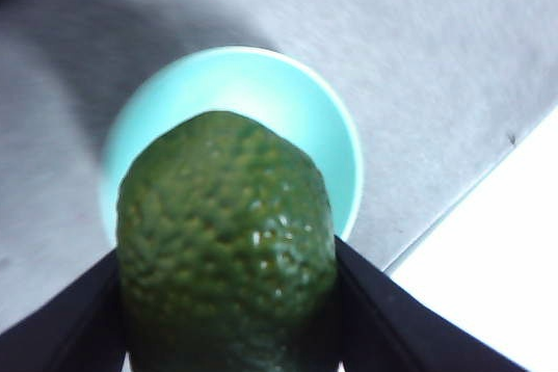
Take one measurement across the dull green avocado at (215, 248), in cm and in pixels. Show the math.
Real span ≈ 4.2 cm
Opposite edges: (118, 250), (334, 247)
Span in pixels = sqrt((334 - 118)^2 + (250 - 247)^2) = 216 px
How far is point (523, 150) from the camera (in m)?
0.326
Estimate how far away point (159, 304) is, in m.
0.082
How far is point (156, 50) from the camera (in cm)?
26.4
